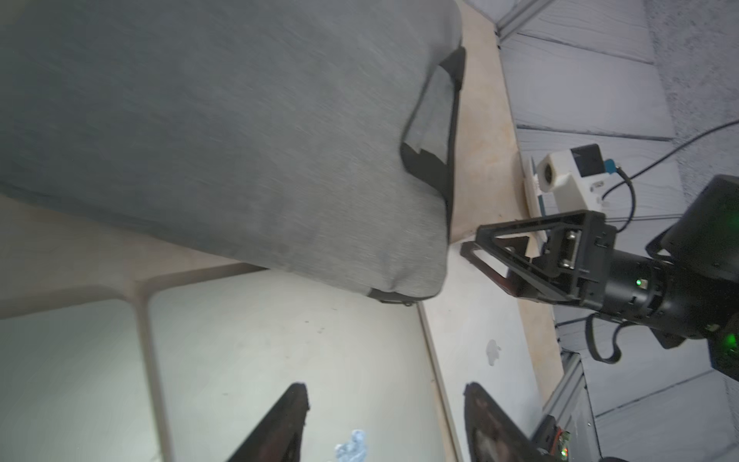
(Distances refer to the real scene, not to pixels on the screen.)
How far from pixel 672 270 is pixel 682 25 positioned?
0.49m

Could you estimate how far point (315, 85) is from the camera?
0.20m

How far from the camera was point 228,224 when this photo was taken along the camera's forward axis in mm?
150

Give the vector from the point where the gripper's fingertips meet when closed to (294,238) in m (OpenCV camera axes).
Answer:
(-0.054, -0.051, 0.077)

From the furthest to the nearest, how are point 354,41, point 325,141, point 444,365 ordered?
point 444,365
point 354,41
point 325,141

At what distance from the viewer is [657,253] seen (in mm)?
220

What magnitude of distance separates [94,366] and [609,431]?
0.86 meters

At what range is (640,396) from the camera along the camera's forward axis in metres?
0.52

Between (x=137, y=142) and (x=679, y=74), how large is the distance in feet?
2.36

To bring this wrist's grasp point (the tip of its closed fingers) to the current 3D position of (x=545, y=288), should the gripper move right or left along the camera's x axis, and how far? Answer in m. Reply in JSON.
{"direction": "right", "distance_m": 0.125}

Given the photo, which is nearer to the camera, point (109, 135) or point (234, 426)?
point (109, 135)

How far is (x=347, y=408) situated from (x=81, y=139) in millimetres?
230

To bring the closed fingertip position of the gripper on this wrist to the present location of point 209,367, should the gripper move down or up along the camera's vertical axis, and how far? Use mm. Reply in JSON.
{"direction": "down", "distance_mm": 23}

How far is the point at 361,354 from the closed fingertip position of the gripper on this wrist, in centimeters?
14.4

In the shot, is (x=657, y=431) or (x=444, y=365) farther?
(x=657, y=431)

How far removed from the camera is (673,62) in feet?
1.40

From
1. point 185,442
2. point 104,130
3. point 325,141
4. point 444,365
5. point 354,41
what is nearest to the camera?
point 104,130

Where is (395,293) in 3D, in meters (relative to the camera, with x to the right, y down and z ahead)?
(0.017, 0.042, 0.214)

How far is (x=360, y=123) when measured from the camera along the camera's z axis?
0.720 feet

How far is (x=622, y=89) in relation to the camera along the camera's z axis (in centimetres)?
47.0

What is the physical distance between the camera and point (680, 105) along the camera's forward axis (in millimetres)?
428

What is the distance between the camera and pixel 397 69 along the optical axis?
262 mm

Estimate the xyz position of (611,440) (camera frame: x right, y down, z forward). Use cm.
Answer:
(52.3, 41.5, 56.8)

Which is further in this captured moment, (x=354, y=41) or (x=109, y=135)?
(x=354, y=41)

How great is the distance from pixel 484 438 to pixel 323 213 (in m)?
0.15

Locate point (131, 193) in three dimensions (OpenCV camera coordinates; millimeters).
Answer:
(-119, -21, 126)

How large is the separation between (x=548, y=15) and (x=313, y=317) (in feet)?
2.32
